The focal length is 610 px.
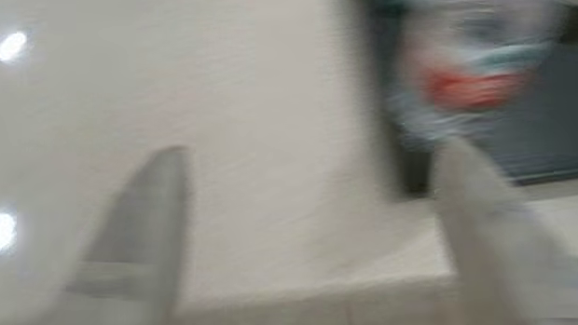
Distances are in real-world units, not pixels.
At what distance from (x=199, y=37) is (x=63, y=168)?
5.82 inches

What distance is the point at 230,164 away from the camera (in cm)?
43.4

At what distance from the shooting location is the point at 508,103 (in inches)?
17.71

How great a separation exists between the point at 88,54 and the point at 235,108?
13.1 centimetres

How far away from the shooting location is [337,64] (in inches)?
18.56

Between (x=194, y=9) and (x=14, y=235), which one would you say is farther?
(x=194, y=9)

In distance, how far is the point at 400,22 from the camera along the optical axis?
48.6 cm

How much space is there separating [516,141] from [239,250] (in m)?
0.208

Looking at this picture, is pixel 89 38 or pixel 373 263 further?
pixel 89 38

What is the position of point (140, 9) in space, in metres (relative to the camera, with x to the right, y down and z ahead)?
(-0.122, -0.125, 0.503)

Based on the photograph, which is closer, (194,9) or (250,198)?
(250,198)

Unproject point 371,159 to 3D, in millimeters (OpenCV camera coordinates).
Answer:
(58, -1, 433)

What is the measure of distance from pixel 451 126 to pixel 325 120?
88 mm

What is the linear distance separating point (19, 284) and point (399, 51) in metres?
0.322

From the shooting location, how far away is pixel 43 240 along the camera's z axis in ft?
1.339

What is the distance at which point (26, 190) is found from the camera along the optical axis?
0.426 metres

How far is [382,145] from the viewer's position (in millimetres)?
438

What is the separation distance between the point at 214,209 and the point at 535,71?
0.256 m

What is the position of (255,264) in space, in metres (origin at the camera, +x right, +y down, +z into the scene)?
(-0.022, 0.068, 0.399)

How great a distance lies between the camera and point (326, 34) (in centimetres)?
48.5

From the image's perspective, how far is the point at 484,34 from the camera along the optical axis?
13.38 inches
